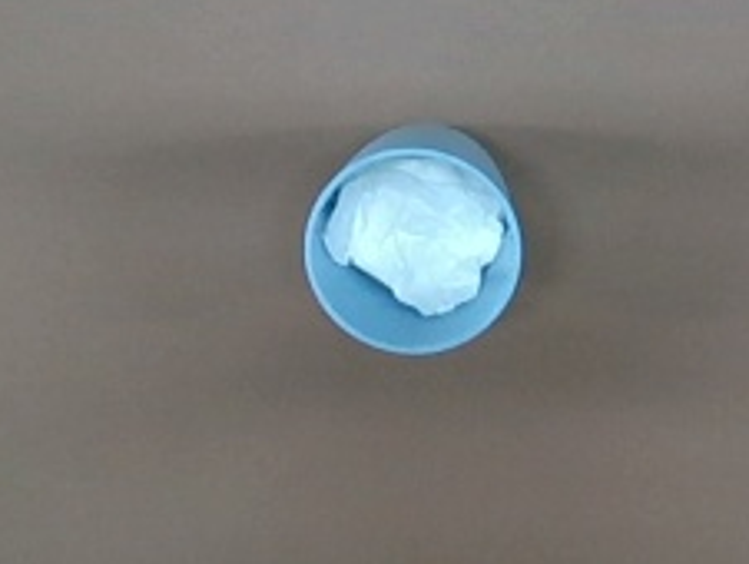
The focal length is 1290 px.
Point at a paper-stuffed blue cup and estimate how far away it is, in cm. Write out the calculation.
Pixel: (412, 233)
Endpoints: (315, 294), (507, 197)
Size in the image = √((507 - 315)² + (294 - 197)²) = 215 px
True size ≈ 8.3 cm
Depth = focal length · true size / size in the image = 1290 · 8.3 / 215 = 49.8 cm
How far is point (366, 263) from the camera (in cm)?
50.9
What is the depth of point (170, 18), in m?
0.55
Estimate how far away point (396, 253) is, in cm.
50.7
